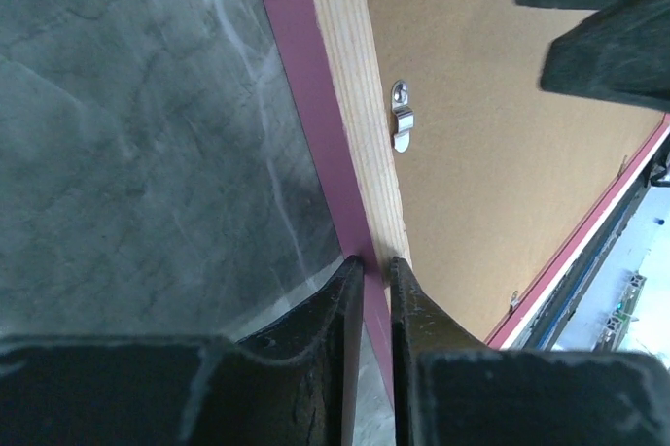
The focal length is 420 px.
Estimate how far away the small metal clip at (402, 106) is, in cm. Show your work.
Real size ≈ 2.4 cm
Edge pixels: (402, 81), (404, 151)
Size in pixels = √((404 - 402)² + (151 - 81)²) = 70 px
Depth = focal length × real size / size in pixels = 420 × 2.4 / 70 = 14.4 cm
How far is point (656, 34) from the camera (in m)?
0.091
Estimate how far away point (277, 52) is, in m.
0.108
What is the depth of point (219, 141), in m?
0.105
